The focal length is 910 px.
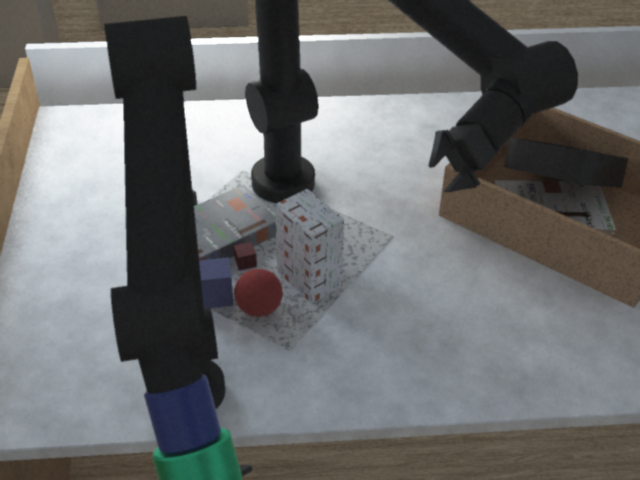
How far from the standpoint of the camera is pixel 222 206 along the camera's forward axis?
1721 millimetres

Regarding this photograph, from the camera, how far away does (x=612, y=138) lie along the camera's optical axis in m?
1.77

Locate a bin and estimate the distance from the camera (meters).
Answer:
[566, 163], 1.645 meters

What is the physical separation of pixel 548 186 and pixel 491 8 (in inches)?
87.49

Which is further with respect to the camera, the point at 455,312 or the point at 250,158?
the point at 250,158

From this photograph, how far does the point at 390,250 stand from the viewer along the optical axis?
1.69m

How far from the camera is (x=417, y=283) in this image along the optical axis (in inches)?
64.11

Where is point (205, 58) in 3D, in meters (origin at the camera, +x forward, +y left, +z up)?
(2.050, 0.258, 0.409)

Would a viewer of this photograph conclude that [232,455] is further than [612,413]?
No

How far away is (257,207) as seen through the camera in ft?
5.64

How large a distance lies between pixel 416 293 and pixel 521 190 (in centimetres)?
35.5

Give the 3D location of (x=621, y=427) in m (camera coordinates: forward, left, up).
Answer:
(2.276, -0.754, -0.469)

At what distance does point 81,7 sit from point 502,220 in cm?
268.4

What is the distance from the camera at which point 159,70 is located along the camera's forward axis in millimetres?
908

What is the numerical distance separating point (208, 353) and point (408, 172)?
70.4 cm

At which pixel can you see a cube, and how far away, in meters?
[245,256], 1.624 meters

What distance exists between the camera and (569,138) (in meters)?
1.83

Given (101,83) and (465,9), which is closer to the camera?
(465,9)

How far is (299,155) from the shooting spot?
175.6cm
